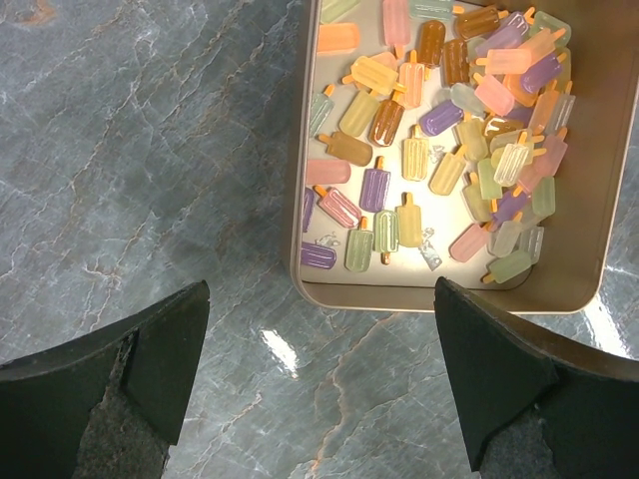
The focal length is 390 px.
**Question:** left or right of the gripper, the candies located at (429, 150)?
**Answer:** To reach the candies located at (429, 150), the hand has to go right.

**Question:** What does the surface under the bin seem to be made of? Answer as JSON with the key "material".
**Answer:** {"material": "marble or marble-patterned stone"}

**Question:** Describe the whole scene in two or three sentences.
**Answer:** A bin with rounded corners sits on a dark grey, marble-patterned surface and holds many small popsicle-shaped pieces in purple, orange, yellow, green, pink and brown. The pieces are piled up more thickly towards the right side of the bin. Two dark gripper fingers reach in from the bottom corners of the view.

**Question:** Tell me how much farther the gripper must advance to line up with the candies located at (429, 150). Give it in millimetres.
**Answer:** The fingertips would draw even with the candies located at (429, 150) after a forward move of 125 millimetres.

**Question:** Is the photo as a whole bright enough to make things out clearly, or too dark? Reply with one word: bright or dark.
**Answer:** Bright

